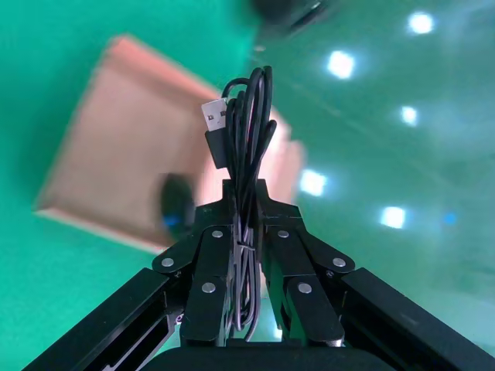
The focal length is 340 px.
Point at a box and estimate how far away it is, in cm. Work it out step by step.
Pixel: (127, 169)
Edge pixels: (112, 237), (184, 71)
Size in pixels = sqrt((184 - 112)^2 + (237 - 71)^2) = 181 px
True size ≈ 24.3 cm
Depth = focal length * true size / size in pixels = 340 * 24.3 / 181 = 45.6 cm
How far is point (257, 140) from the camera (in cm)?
14.5
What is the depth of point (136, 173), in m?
0.45
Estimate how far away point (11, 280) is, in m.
0.38
